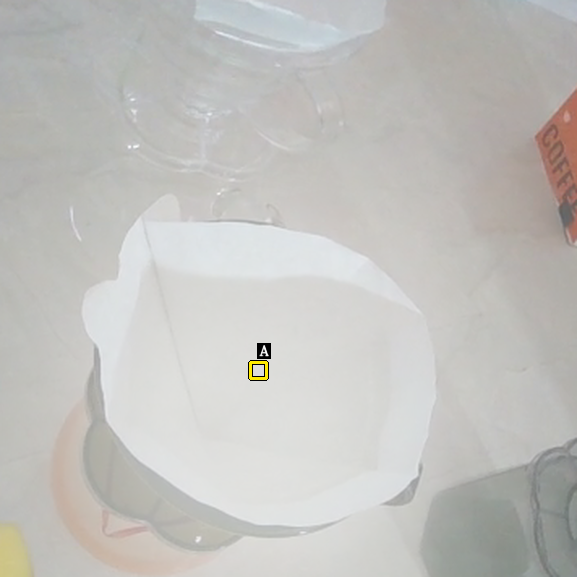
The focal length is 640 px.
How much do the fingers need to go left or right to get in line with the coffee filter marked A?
Left 3.2 cm.
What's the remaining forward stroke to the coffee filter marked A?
13.7 cm.
